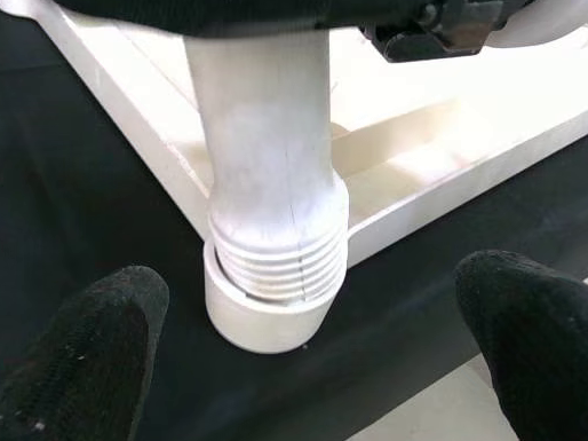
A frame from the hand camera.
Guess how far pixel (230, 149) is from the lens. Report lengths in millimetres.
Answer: Approx. 121 mm
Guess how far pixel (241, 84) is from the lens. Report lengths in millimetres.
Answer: Approx. 104 mm
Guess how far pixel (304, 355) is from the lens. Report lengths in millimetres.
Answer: Approx. 195 mm
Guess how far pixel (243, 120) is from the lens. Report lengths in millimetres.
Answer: Approx. 112 mm
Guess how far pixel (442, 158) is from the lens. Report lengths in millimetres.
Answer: Approx. 285 mm
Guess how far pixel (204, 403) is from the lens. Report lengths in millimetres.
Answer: Approx. 174 mm
